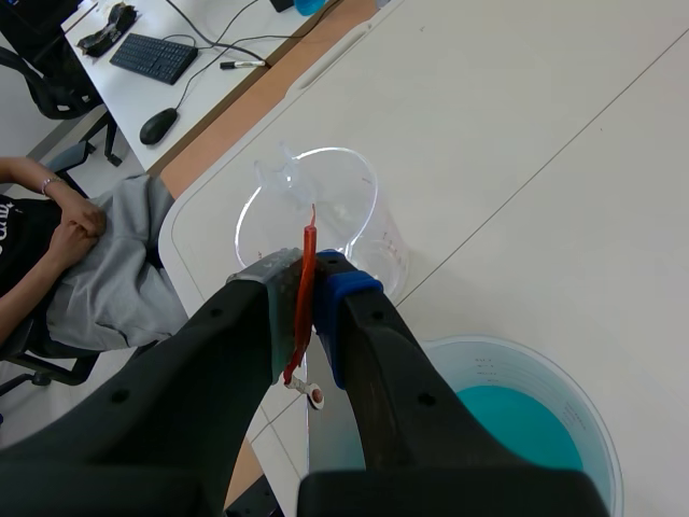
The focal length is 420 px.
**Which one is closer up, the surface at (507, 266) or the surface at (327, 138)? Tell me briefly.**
The surface at (507, 266).

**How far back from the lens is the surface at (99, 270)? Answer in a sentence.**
It's roughly 40.3 inches from the lens.

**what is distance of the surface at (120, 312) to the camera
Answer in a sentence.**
It's 38.8 inches away.

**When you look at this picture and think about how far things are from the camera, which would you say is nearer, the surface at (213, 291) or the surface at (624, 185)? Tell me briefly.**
Closer: the surface at (624, 185)

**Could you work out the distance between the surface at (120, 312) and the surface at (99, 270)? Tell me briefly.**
5.0 inches or so.

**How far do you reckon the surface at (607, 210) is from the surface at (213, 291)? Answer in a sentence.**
The distance is about 12.0 inches.

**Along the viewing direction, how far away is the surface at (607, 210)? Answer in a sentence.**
It's 10.2 inches away.

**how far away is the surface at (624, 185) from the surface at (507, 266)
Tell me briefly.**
3.5 inches

